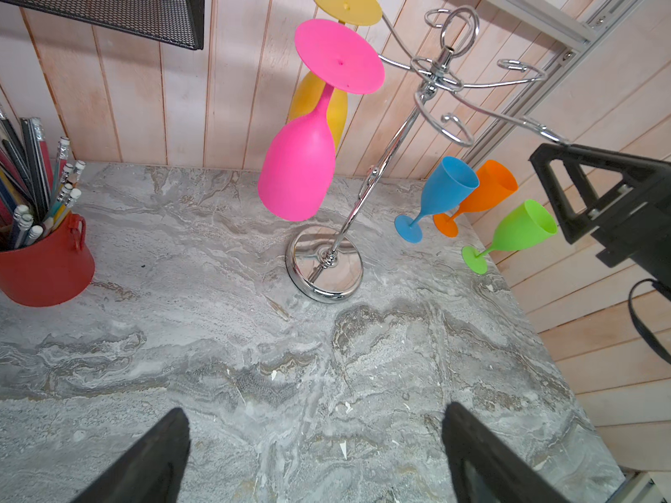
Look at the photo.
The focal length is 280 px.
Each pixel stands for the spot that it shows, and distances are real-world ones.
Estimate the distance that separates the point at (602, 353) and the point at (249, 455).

About 74.7cm.

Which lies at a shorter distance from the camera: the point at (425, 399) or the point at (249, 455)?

The point at (249, 455).

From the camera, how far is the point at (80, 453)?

About 26.6cm.

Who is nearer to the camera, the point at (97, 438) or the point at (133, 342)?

The point at (97, 438).

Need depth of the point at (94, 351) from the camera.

About 31.2cm.

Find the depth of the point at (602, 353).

About 64.6cm.

